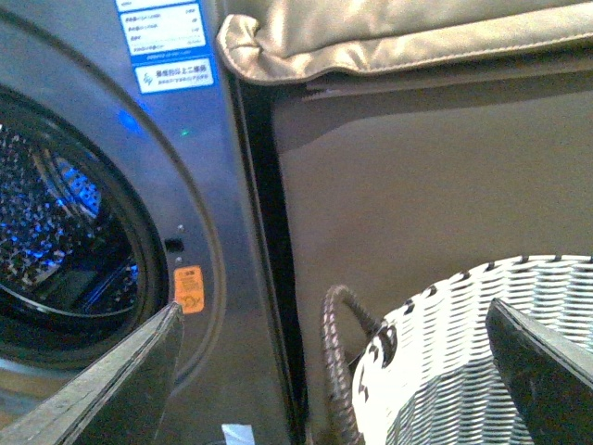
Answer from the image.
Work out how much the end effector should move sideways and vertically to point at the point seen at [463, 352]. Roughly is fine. 17 cm right, 24 cm down
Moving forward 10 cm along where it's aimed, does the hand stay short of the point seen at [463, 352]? yes
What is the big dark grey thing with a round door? A front-loading washing machine
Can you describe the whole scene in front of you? On the left is a dark grey front-loading machine with a round door, which looks like a washing machine, with blue and orange stickers on its front. To its right is a plain grey-brown surface with beige fabric along the top, and below that a white item with dark stripes beside a curved brown loop. My two gripper fingers reach in from the lower left and lower right.
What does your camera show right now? It shows the front of a dark grey washing machine next to a grey-brown surface with beige fabric above it and a white, dark-striped item low on the right.
